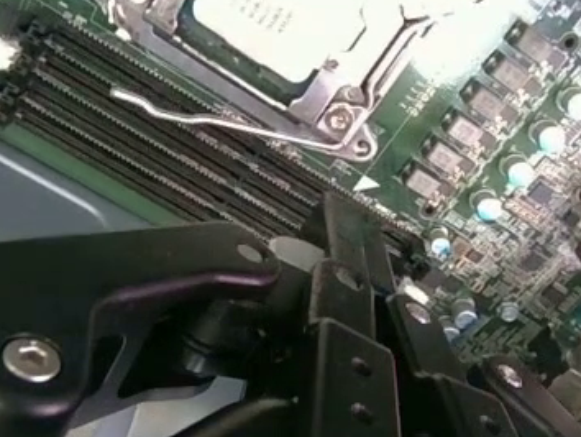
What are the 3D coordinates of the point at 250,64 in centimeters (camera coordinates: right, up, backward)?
(-1.2, 4.6, -19.9)

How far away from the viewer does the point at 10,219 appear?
0.692ft

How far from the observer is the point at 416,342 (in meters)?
0.113

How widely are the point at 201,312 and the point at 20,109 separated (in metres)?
0.136

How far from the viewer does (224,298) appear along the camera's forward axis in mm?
104

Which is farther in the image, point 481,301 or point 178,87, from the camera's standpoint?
point 481,301

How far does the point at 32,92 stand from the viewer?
20.6 cm

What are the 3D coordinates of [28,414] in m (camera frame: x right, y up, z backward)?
(-0.027, -0.020, -0.065)

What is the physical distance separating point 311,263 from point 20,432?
72 mm

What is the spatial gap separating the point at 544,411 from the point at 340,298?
0.040 meters

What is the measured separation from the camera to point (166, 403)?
0.106 metres

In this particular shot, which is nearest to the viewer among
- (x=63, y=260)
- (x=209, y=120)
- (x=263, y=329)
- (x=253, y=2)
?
(x=63, y=260)

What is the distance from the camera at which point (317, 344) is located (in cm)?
9.3

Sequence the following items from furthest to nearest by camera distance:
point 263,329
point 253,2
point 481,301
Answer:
1. point 481,301
2. point 253,2
3. point 263,329

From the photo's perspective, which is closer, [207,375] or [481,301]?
[207,375]

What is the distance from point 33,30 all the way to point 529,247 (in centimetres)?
17.5

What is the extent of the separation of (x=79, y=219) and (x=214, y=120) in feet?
0.185

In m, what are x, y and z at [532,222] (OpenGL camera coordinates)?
(0.084, -0.002, -0.225)

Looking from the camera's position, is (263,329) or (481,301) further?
(481,301)

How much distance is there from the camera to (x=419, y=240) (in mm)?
228

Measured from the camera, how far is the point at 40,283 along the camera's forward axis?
82 mm

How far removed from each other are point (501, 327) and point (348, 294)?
0.491 ft

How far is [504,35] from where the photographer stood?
197mm
